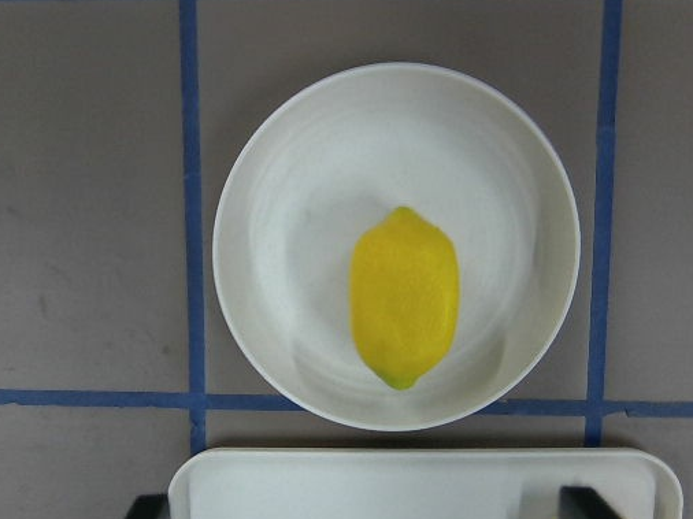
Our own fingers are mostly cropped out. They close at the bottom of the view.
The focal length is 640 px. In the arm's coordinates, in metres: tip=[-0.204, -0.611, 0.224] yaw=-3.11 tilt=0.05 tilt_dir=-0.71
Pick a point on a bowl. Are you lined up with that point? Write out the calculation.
Bowl: at (382, 137)
Spot straight below the gripper: (350, 347)
Offset right in the picture: about 0.021 m
Offset up in the picture: about 0.121 m
Picture right, in the arm's axes = (cos(yaw), sin(yaw)) = (cos(-3.11), sin(-3.11)) = (-1.000, -0.032)
Picture up, in the arm's axes = (-sin(yaw), cos(yaw)) = (0.032, -1.000)
Move = offset right * picture right + offset up * picture up = 0.021 * (-1.000, -0.032) + 0.121 * (0.032, -1.000) = (-0.017, -0.122) m
New position = tip + move = (-0.204, -0.611) + (-0.017, -0.122) = (-0.221, -0.733) m
Length of the move = sqrt((-0.017)^2 + (-0.122)^2) = 0.123 m
Lined up (within 0.02 m)? 0.123 >= 0.02, so no
